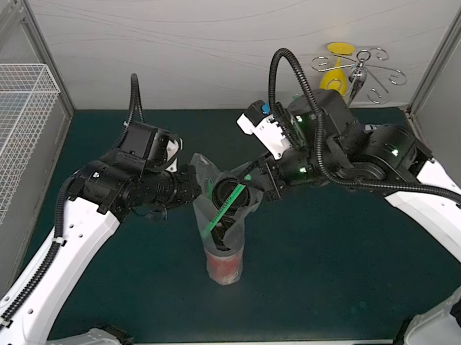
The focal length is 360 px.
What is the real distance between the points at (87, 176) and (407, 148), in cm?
41.2
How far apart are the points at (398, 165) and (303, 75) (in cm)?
15.3
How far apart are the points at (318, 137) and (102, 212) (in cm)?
29.2
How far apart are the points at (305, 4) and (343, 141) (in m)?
0.640
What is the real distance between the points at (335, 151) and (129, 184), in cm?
27.7
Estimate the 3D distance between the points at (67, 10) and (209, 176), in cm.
60.6
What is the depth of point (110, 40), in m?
1.051
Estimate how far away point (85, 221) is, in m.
0.454
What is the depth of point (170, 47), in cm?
108.1
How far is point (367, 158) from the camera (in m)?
0.430
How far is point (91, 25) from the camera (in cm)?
101.9
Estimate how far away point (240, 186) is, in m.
0.629
